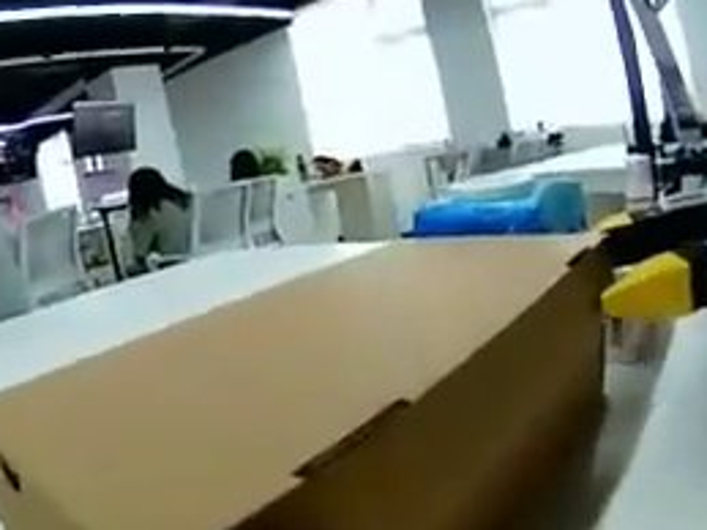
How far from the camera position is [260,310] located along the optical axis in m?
0.25

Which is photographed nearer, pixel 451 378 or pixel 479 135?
pixel 451 378

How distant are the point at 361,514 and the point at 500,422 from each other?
0.08 meters

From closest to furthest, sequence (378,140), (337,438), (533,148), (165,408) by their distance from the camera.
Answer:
1. (337,438)
2. (165,408)
3. (533,148)
4. (378,140)

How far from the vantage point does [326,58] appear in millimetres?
5426

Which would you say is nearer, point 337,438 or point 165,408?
point 337,438

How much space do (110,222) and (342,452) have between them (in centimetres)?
389.9

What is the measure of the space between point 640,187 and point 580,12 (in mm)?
4416

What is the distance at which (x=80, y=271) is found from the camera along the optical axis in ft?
8.79

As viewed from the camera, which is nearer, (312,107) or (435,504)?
(435,504)

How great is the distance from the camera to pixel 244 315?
0.25 meters

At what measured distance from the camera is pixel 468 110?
15.758ft

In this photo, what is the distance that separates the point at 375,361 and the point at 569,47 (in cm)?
480.6

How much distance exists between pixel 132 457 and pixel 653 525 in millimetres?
211

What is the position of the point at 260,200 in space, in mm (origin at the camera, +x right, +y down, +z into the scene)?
(-558, -394, 3475)

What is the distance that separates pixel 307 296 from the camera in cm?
26.4

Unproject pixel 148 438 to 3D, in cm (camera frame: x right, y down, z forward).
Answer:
(-5.2, 4.5, 13.8)

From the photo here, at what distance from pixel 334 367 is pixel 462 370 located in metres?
0.04

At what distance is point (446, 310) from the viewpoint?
0.723 ft

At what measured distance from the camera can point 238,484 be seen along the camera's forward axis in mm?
113

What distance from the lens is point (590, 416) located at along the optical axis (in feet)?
0.97

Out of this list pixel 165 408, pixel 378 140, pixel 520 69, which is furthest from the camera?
pixel 378 140

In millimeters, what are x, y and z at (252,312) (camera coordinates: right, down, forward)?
(-44, 21, 248)
